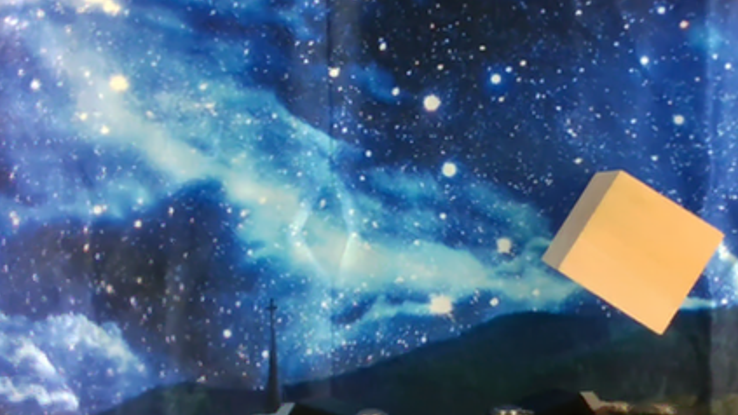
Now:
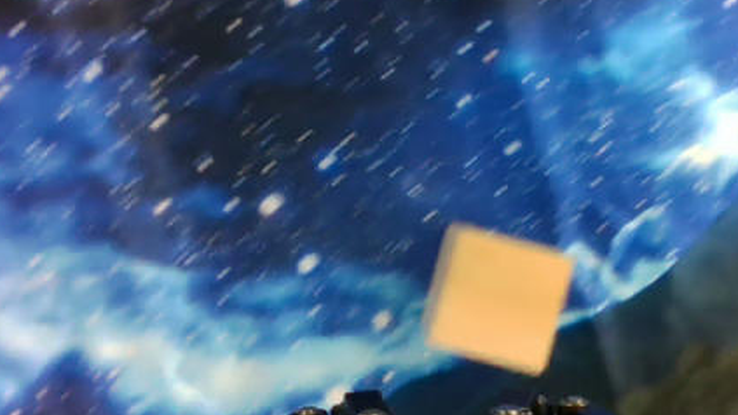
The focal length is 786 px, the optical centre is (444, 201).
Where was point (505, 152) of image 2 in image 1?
[673, 120]
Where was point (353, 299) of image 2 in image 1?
[482, 216]
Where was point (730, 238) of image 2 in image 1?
out of view
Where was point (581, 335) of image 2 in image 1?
[696, 323]
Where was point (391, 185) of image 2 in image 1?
[553, 119]
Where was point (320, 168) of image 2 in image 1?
[491, 81]
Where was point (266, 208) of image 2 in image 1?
[427, 104]
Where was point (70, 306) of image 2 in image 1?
[222, 138]
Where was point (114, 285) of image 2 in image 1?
[268, 131]
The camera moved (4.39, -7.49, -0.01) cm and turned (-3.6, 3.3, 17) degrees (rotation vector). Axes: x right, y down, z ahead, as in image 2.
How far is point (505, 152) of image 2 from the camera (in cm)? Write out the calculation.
Match in image 1: (673, 120)
Lens distortion: small
Corrected for the turn = (673, 120) rotated by (3.6, -3.3, -17) degrees = (587, 15)
Shift in y = 15 − 152 = -137 px
Pixels from centre = 15 − 201 = -186 px
Depth = (focal length × move down − pixels from centre × move ahead) / shift = (786 × (-7.49) − (-186) × (-0.01)) / (-137) = (-5887.14 − 1.86) / (-137) = -5889 / (-137) = 43.0 cm
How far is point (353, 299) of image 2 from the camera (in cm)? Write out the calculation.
Match in image 1: (482, 216)
Lens distortion: small
Corrected for the turn = (482, 216) rotated by (3.6, -3.3, -17) degrees = (433, 162)
Shift in y = 162 − 299 = -137 px
Pixels from centre = 162 − 201 = -39 px
Depth = (focal length × move down − pixels from centre × move ahead) / shift = (786 × (-7.49) − (-39) × (-0.01)) / (-137) = (-5887.14 − 0.39) / (-137) = -5887.53 / (-137) = 43.0 cm
